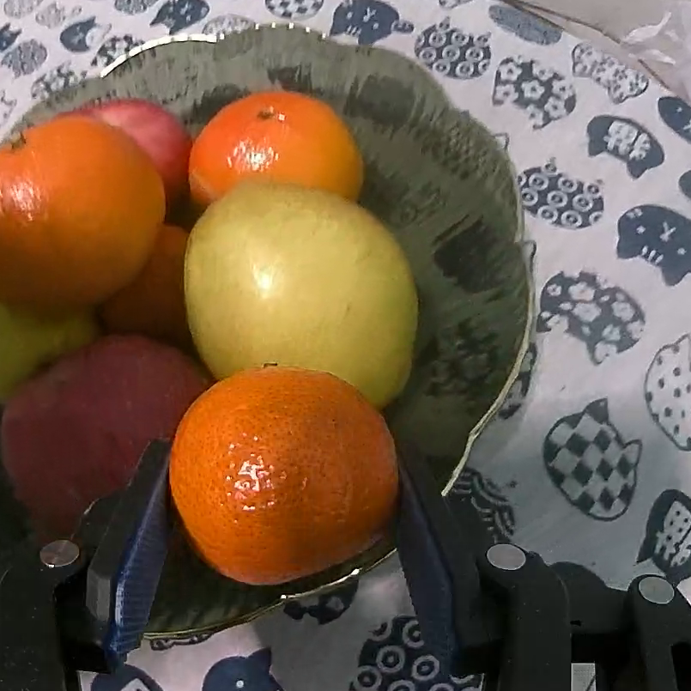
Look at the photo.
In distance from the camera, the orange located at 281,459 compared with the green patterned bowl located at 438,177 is closer.
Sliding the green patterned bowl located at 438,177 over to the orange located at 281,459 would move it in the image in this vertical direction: down.
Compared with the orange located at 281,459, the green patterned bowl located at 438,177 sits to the right in the photo.
